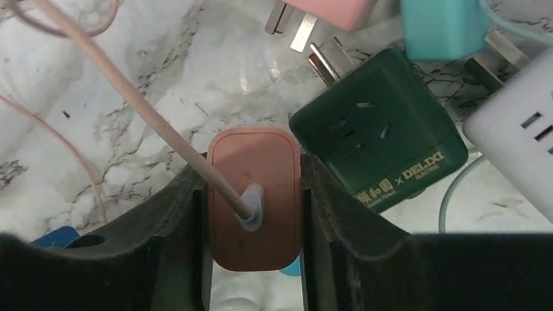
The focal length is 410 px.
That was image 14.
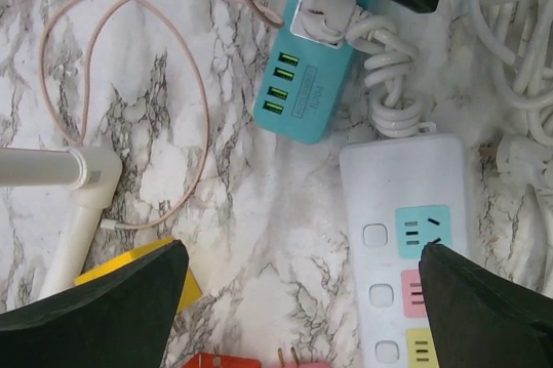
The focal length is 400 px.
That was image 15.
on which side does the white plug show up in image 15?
Right

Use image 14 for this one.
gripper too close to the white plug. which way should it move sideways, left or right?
Left

